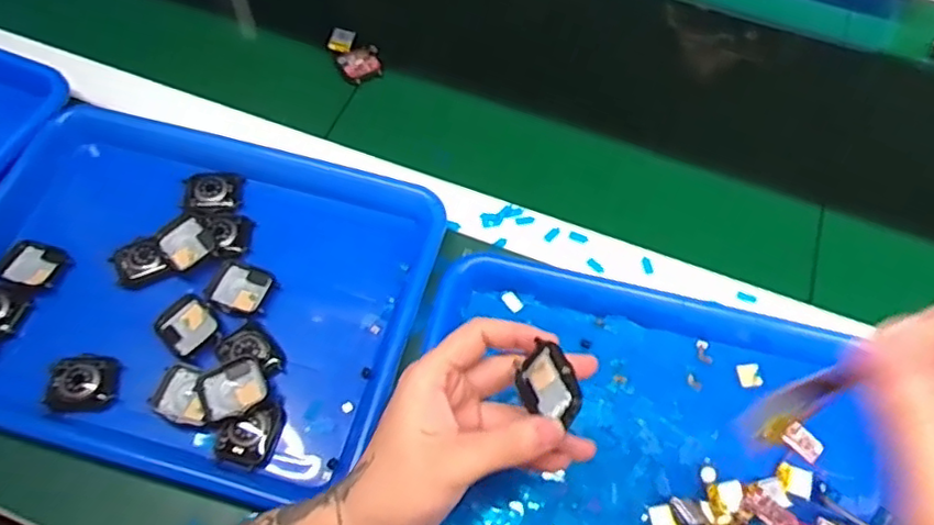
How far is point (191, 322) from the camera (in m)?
0.480
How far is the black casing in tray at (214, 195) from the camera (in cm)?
53.4
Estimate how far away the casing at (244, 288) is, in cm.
49.8
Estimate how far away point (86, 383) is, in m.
0.460
